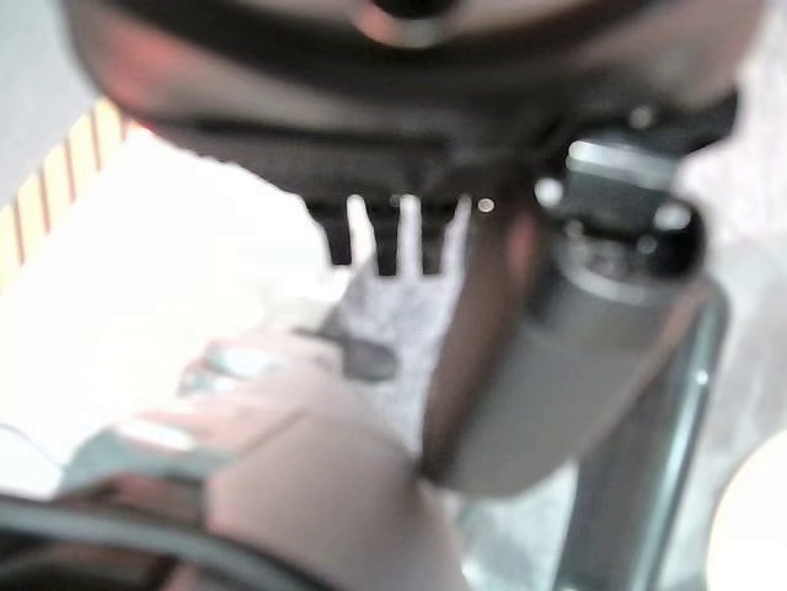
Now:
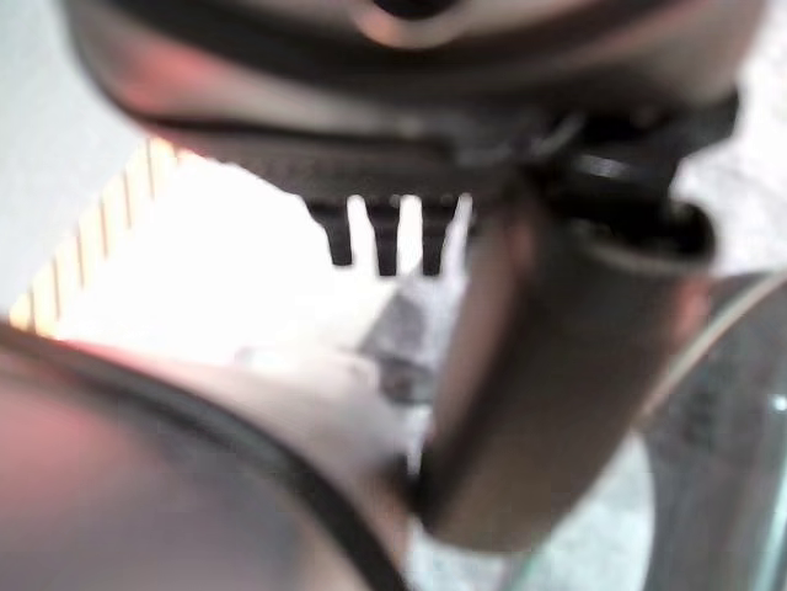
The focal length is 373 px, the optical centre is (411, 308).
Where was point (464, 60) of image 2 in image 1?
on the gripper
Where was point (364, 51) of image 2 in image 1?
on the gripper
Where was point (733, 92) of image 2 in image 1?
on the gripper
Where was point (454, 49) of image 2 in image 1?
on the gripper
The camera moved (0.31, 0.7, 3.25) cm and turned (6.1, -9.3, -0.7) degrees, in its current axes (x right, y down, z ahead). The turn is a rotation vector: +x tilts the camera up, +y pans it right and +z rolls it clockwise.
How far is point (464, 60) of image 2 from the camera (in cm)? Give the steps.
Same point in image 1: it moves with the camera, so can't triangulate
Depth ≈ 4.1 cm
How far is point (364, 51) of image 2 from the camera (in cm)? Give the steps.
Same point in image 1: it moves with the camera, so can't triangulate
Depth ≈ 4.1 cm
